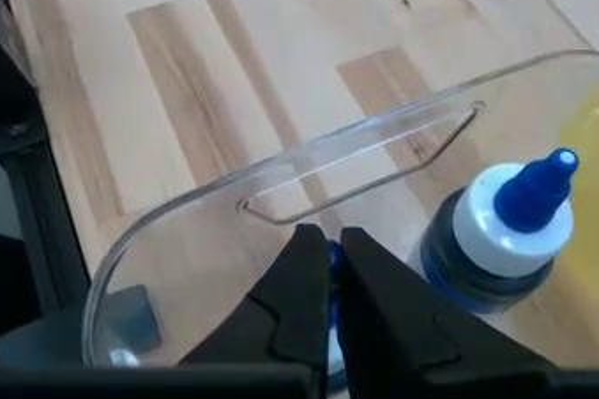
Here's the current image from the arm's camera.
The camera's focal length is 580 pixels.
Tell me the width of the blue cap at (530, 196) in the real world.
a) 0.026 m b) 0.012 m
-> b)
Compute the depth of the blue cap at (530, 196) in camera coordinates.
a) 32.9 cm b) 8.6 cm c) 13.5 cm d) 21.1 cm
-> c)
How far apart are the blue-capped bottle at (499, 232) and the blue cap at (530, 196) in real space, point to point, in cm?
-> 1.3 cm
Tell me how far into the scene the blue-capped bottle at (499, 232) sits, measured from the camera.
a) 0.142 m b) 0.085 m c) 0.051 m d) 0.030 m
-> a)
